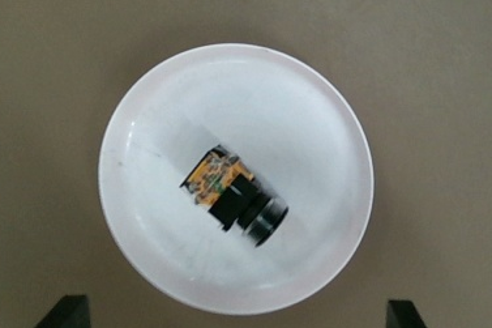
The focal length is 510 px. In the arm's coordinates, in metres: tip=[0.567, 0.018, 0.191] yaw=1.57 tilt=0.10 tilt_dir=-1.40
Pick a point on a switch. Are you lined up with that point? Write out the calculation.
Switch: at (235, 195)
Spot straight below the gripper: (283, 179)
Error right in the image ≈ -0.029 m
Error up in the image ≈ -0.005 m
Image right, in the arm's axes = (cos(yaw), sin(yaw)) = (cos(1.57), sin(1.57)) = (0.001, 1.000)
Image up, in the arm's axes = (-sin(yaw), cos(yaw)) = (-1.000, 0.001)
Move = error right × image right + error up × image up = -0.029 × (0.001, 1.000) + (-0.005) × (-1.000, 0.001) = (0.005, -0.029) m
Target = tip + move = (0.567, 0.018) + (0.005, -0.029) = (0.572, -0.011) m
Length of the move = √(0.005² + (-0.029)²) = 0.029 m
Lined up (within 0.02 m)? 0.029 ≥ 0.02, so no
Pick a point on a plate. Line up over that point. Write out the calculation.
Plate: at (176, 242)
Spot straight below the gripper: (283, 179)
Error right in the image ≈ -0.077 m
Error up in the image ≈ -0.047 m
Image right, in the arm's axes = (cos(yaw), sin(yaw)) = (cos(1.57), sin(1.57)) = (0.001, 1.000)
Image up, in the arm's axes = (-sin(yaw), cos(yaw)) = (-1.000, 0.001)
Move = error right × image right + error up × image up = -0.077 × (0.001, 1.000) + (-0.047) × (-1.000, 0.001) = (0.047, -0.077) m
Target = tip + move = (0.567, 0.018) + (0.047, -0.077) = (0.614, -0.059) m
Length of the move = √(0.047² + (-0.077)²) = 0.090 m
Lined up already (within 0.02 m)? 0.090 ≥ 0.02, so no
